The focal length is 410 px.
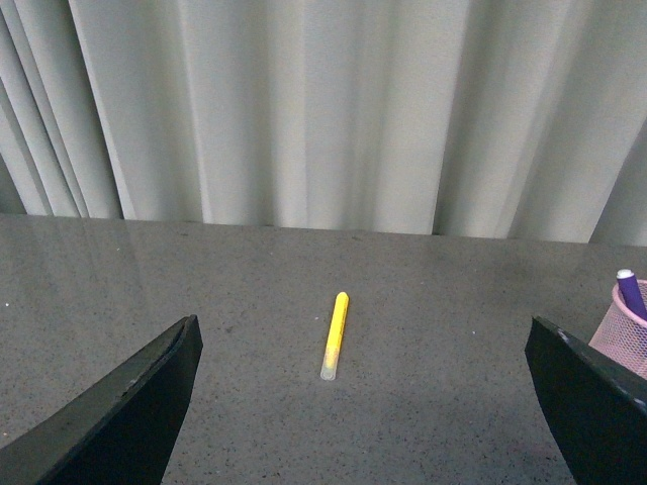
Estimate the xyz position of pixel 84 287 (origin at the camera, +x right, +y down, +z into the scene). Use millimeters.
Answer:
(-316, 52, 530)

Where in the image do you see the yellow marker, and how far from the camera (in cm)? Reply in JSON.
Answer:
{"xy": [336, 332], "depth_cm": 45.9}

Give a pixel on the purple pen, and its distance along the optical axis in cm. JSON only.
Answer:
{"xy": [629, 292], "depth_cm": 39.8}

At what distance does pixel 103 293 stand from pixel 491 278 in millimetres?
532

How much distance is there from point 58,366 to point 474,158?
2.009 ft

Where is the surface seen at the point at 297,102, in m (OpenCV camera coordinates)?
(-0.036, -0.205, 0.566)

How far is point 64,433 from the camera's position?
62 mm

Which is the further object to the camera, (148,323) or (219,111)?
(219,111)

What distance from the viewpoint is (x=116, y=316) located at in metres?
0.483

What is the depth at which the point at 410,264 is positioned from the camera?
0.604 metres

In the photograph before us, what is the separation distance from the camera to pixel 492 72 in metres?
0.554

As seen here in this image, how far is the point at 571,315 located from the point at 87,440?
582 millimetres

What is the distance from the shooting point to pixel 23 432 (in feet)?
1.154

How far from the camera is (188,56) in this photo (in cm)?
53.4

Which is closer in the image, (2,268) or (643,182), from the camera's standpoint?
(2,268)

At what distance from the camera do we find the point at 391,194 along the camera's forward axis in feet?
2.118

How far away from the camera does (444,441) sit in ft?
1.179

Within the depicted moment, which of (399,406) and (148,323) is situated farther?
(148,323)

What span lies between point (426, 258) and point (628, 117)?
1.115ft
